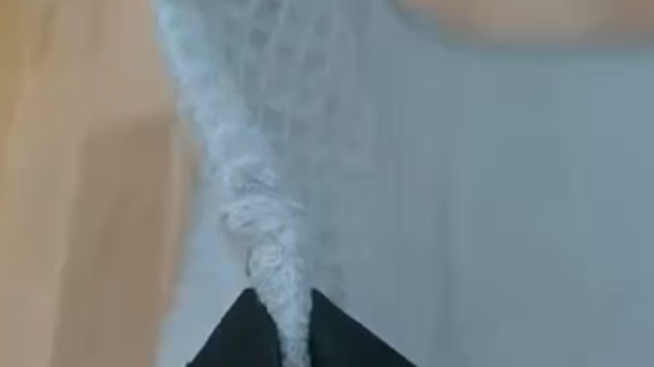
Judging by depth only, is pixel column 101, row 26 nearer to the viewer than pixel column 548, row 209?

no

Pixel column 304, row 337 and pixel column 424, row 149: distance? Reply in plain English.

Measured point to point, pixel column 304, row 337 and pixel column 424, row 149 are 18.1 cm apart.

depth check: pixel column 562, row 333 vs pixel column 424, row 149, which is farther
Reply in plain English.

Of pixel column 562, row 333 and pixel column 424, row 149, the camera is farther from pixel column 424, row 149.

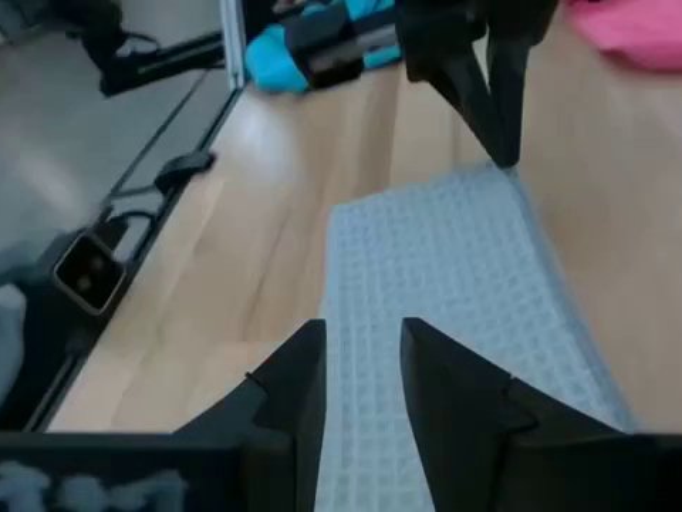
Judging by depth only, is pixel column 381, row 336 nearer to the viewer than pixel column 43, row 404?

yes

Pixel column 601, row 141 and pixel column 446, row 413: distance? Reply in plain English.

Measured point to point, pixel column 601, row 141 and pixel column 446, row 413 are 25.4 cm apart.

depth check: pixel column 446, row 413 vs pixel column 201, row 46, which is farther
Reply in plain English.

Of pixel column 446, row 413 and pixel column 201, row 46, the camera is farther from pixel column 201, row 46.

